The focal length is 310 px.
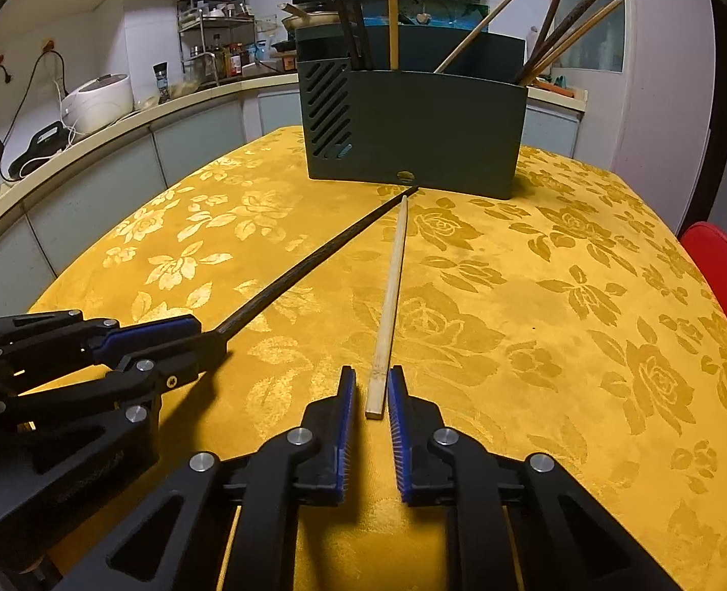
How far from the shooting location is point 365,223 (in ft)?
0.762

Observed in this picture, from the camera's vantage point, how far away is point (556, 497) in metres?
0.047

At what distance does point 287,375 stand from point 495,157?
250mm

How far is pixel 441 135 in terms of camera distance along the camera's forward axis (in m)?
0.249

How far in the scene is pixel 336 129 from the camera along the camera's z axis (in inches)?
10.63

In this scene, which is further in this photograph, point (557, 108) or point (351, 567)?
point (557, 108)

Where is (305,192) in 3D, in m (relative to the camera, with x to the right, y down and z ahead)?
(-0.056, -0.098, 0.284)

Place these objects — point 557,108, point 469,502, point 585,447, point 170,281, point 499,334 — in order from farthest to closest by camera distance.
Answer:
1. point 557,108
2. point 170,281
3. point 499,334
4. point 585,447
5. point 469,502

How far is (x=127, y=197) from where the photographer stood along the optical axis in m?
0.628

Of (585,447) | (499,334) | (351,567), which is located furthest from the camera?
(499,334)

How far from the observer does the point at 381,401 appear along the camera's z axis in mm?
122

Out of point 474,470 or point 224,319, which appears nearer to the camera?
point 474,470

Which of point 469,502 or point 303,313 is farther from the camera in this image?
point 303,313

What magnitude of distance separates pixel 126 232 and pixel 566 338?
1.287 ft

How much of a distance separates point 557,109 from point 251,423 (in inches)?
42.49

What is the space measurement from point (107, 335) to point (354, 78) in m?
0.266

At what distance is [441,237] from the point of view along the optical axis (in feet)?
0.715

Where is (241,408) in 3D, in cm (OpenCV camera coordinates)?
(-5.3, 4.9, 12.2)

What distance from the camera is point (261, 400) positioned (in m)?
0.126

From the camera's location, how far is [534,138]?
797 millimetres

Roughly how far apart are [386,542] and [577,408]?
0.102 metres

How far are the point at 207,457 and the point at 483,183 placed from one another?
295mm

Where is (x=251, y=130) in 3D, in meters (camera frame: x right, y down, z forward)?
(-0.439, -0.646, 1.044)
